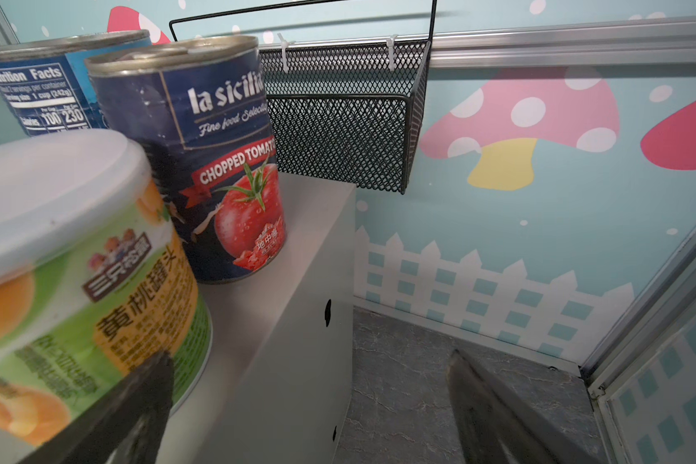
<question>Give the distance from the end effector fingertips to the dark blue can at (181, 95). I need it in m. Number only.</question>
<answer>0.103</answer>
<question>from the fingertips, is the basket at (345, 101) under 0.3 metres away
True or false?</question>
<answer>true</answer>
